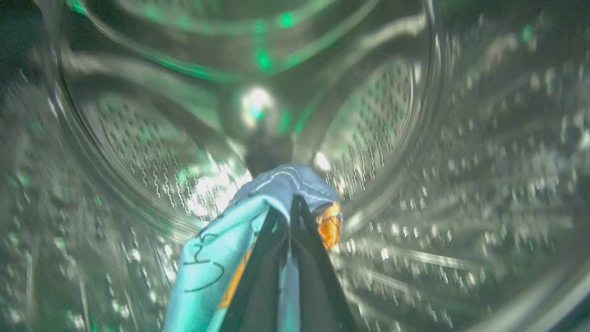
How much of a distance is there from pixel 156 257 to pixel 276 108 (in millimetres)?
270

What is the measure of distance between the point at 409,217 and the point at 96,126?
0.464m

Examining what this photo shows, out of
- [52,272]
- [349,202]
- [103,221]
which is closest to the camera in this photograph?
[52,272]

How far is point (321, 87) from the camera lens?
0.326 meters

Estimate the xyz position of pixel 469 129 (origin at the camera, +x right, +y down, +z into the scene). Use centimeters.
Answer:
(21.6, -3.7, 27.4)

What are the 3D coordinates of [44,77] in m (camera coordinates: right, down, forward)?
(-0.307, -0.101, 0.264)

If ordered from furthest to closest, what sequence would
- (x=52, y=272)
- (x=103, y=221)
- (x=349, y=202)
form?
1. (x=349, y=202)
2. (x=103, y=221)
3. (x=52, y=272)

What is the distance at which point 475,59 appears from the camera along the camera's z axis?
258 millimetres

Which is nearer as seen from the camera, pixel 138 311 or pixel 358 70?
pixel 138 311

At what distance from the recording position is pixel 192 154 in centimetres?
35.9

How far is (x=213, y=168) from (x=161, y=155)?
83 mm

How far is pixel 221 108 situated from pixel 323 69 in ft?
0.506

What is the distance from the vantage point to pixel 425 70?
320 mm

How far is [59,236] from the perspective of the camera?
0.237 metres

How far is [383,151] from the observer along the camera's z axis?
35.9 centimetres

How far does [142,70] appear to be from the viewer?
0.304 meters

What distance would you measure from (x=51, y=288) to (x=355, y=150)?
39.7 cm

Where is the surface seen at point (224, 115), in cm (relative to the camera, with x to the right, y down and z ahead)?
(-10.0, -6.3, 33.2)

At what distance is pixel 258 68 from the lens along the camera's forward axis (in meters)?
0.309

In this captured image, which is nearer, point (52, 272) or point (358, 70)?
point (52, 272)

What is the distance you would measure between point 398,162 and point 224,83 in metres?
0.281

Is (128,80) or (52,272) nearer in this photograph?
(52,272)

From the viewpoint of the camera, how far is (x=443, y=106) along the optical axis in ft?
1.033
